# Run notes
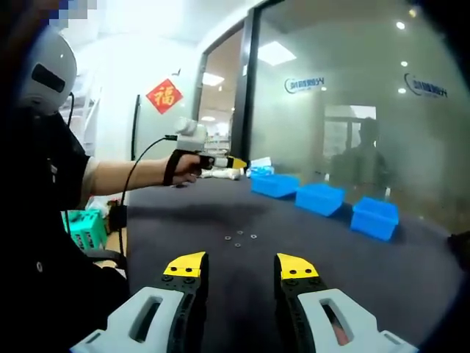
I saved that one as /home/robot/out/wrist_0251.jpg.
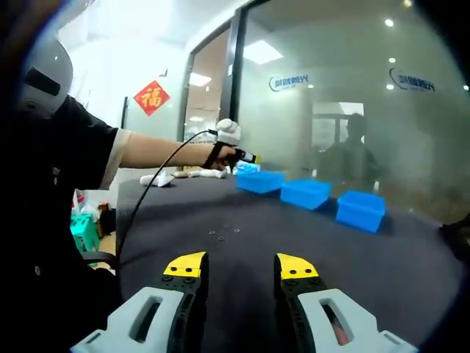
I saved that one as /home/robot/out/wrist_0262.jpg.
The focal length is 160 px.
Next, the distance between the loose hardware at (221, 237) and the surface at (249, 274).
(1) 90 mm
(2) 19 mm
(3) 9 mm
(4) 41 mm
1

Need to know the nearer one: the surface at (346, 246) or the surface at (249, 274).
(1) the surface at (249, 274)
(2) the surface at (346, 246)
1

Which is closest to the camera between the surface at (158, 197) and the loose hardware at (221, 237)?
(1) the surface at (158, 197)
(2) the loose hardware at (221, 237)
2

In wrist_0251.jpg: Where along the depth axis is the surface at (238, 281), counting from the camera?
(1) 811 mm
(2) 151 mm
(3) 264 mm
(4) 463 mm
2

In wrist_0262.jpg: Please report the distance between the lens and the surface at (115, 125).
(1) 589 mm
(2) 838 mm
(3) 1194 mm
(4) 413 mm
3

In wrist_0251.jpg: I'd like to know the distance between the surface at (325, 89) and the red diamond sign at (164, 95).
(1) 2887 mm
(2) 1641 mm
2

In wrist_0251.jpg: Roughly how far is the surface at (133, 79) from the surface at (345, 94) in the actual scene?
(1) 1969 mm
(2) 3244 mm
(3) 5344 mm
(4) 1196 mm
1

